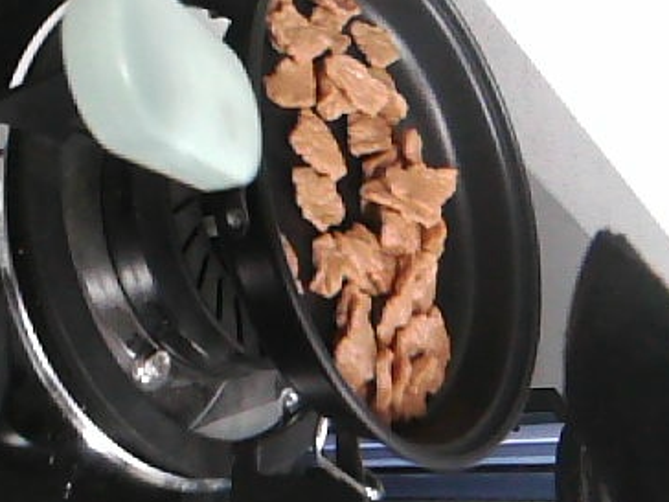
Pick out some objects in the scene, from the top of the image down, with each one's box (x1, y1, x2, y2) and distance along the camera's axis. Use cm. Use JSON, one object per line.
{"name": "brown food piece", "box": [349, 20, 401, 68], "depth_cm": 32.1}
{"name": "brown food piece", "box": [323, 55, 390, 116], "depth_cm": 28.1}
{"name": "brown food piece", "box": [265, 57, 316, 108], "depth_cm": 27.0}
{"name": "brown food piece", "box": [369, 68, 408, 125], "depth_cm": 29.5}
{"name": "brown food piece", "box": [289, 108, 347, 180], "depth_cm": 26.9}
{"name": "brown food piece", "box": [347, 112, 393, 158], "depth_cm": 28.9}
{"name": "brown food piece", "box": [399, 127, 423, 165], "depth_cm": 28.9}
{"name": "brown food piece", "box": [362, 145, 401, 180], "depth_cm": 28.6}
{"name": "brown food piece", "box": [382, 164, 458, 226], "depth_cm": 27.9}
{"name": "brown food piece", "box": [292, 165, 346, 232], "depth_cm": 26.4}
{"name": "brown food piece", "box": [380, 208, 423, 256], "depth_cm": 27.5}
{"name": "brown food piece", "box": [421, 219, 448, 257], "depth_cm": 28.5}
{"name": "brown food piece", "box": [336, 222, 397, 294], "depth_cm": 26.8}
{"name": "brown food piece", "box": [309, 234, 349, 298], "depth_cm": 25.5}
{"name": "brown food piece", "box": [334, 287, 377, 395], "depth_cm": 25.3}
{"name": "brown food piece", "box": [371, 348, 393, 421], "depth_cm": 25.6}

